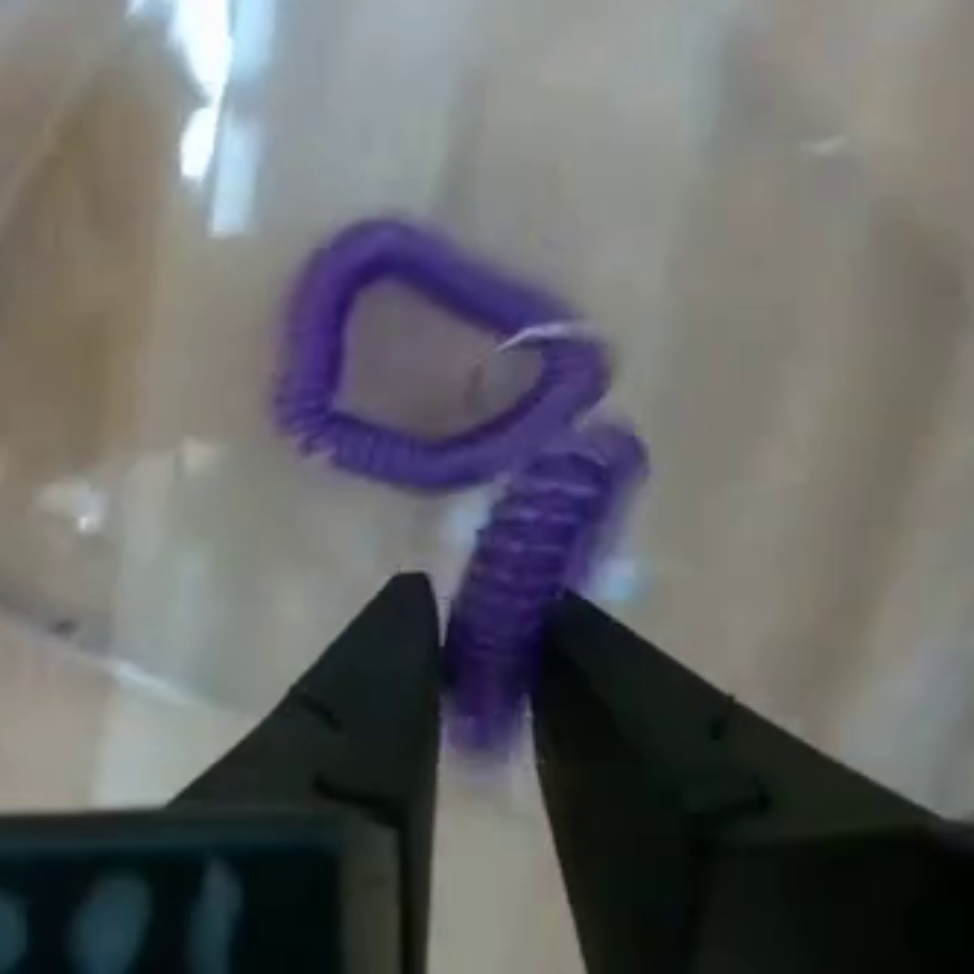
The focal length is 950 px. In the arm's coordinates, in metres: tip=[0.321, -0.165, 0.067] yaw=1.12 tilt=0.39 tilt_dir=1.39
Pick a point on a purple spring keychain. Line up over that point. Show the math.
Purple spring keychain: at (522, 580)
Spot straight below the gripper: (336, 486)
Error right in the picture ≈ -0.002 m
Error up in the picture ≈ 0.009 m, after correcting for the viewing angle (in raw pixels, the point is below the landing spot)
Picture right, in the arm's axes = (cos(yaw), sin(yaw)) = (cos(1.12), sin(1.12)) = (0.436, 0.900)
Picture up, in the arm's axes = (-sin(yaw), cos(yaw)) = (-0.900, 0.436)
Move = error right * picture right + error up * picture up = -0.002 * (0.436, 0.900) + 0.009 * (-0.900, 0.436) = (-0.009, 0.002) m
Goal = tip + move = (0.321, -0.165) + (-0.009, 0.002) = (0.312, -0.163) m
Distance to move = sqrt((-0.009)^2 + 0.002^2) = 0.009 m
Lined up to begin with (within 0.02 m)? 0.009 < 0.02, so yes
